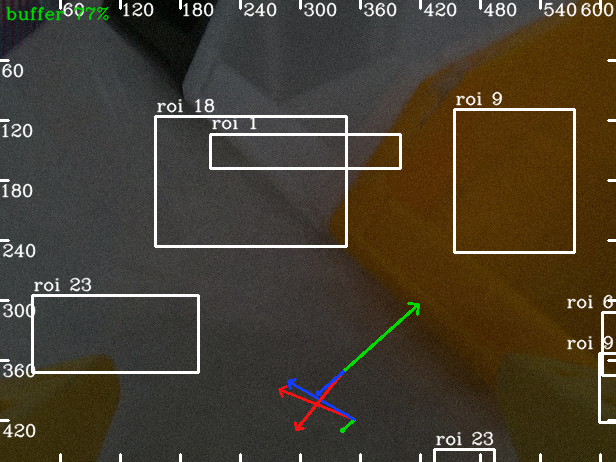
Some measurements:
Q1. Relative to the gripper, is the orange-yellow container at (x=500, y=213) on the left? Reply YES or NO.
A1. NO

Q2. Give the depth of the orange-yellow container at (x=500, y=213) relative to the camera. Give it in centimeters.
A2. Approximately 19.5 centimeters.

